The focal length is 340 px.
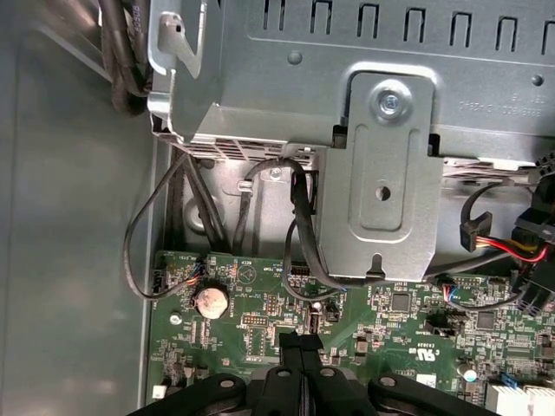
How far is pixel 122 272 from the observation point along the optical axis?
18.2cm

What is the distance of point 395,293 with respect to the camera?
0.226m

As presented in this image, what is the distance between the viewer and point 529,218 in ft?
0.483

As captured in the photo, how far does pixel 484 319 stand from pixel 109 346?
0.229 metres

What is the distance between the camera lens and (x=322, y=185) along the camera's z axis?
0.143 meters

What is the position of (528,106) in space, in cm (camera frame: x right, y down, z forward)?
(10.3, -4.4, 14.0)

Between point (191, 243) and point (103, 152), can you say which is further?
point (191, 243)

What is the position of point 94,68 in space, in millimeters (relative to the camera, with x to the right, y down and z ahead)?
(-75, -59, 138)

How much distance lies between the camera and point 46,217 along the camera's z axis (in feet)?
0.381

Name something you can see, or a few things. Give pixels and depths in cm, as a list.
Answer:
- grey metal bracket [381,173]: 14.0 cm
- coin battery [211,301]: 21.8 cm

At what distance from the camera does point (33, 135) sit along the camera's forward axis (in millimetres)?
107

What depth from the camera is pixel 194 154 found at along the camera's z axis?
0.706ft

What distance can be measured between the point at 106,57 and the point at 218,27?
0.044 meters

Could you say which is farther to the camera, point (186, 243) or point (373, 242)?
point (186, 243)

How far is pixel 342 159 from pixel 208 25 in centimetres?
6.9

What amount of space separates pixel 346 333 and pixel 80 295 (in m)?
0.159

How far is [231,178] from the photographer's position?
0.786 ft

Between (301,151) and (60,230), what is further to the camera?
(301,151)
